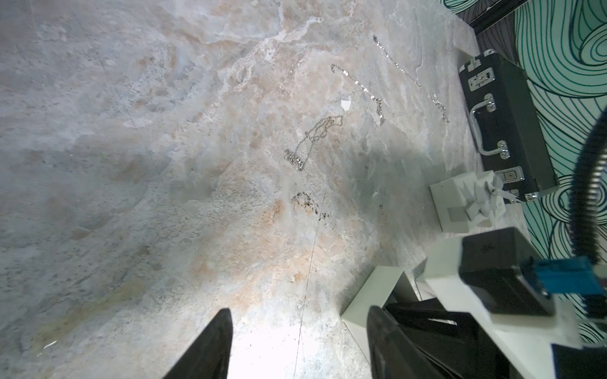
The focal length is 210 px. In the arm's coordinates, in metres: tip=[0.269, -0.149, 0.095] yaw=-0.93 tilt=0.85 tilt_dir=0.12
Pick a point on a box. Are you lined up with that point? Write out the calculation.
Box: pixel (371, 295)
Going straight down, the gripper lands at: (245, 286)
Error right in the image ≈ 0.127 m
Error up in the image ≈ -0.016 m
Image right, in the arm's axes = (cos(yaw), sin(yaw)) = (cos(-0.93), sin(-0.93)) = (0.598, -0.802)
Image up, in the arm's axes = (-sin(yaw), cos(yaw)) = (0.802, 0.598)
Move = error right · image right + error up · image up = 0.127 · (0.598, -0.802) + (-0.016) · (0.802, 0.598) = (0.063, -0.111) m
New position = tip + move = (0.269, -0.149) + (0.063, -0.111) = (0.332, -0.260) m
Length of the move = √(0.063² + (-0.111)²) = 0.128 m
Lined up (within 0.02 m)? 0.128 ≥ 0.02, so no
